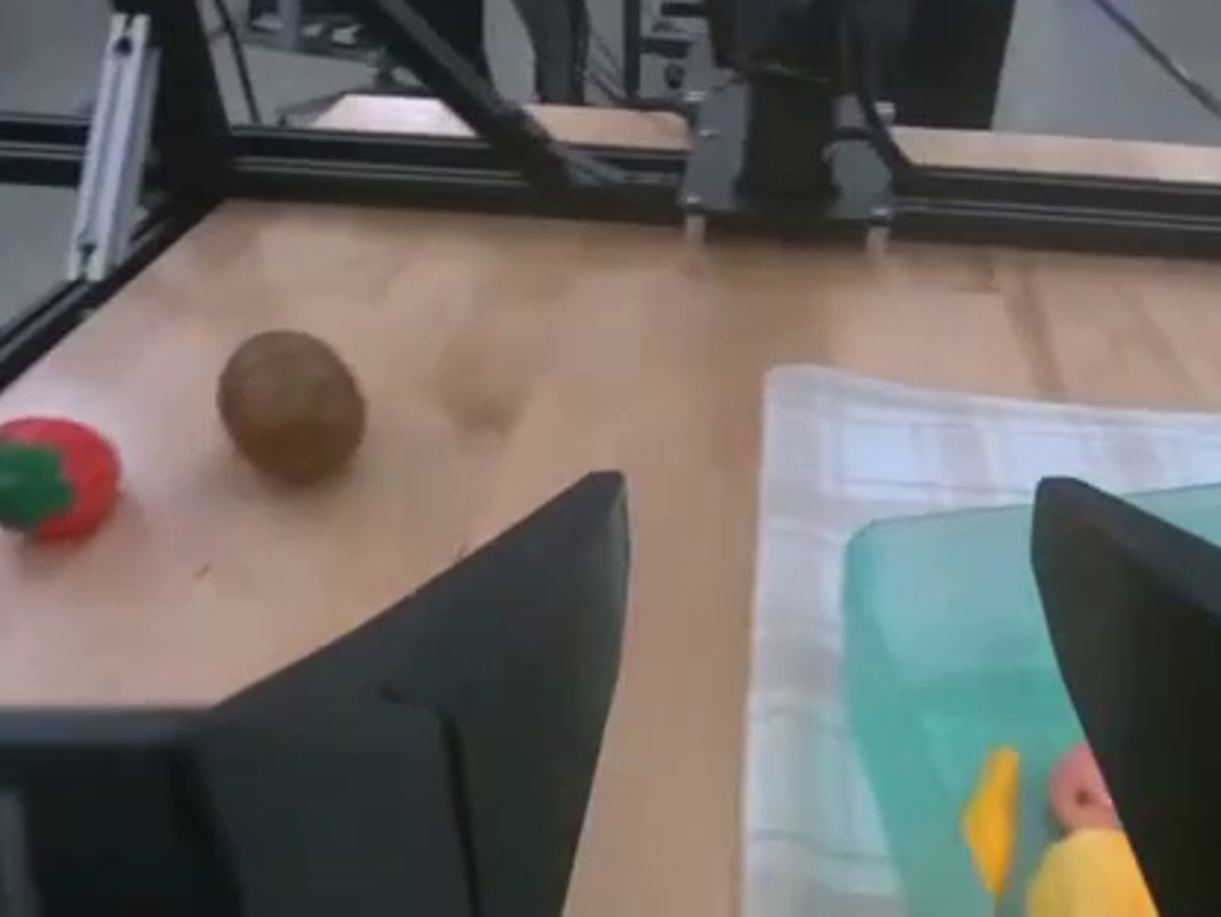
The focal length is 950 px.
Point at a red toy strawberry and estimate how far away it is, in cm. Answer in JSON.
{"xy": [42, 461], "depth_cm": 33.1}
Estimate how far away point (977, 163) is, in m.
0.645
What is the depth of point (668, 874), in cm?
25.9
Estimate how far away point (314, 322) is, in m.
0.475
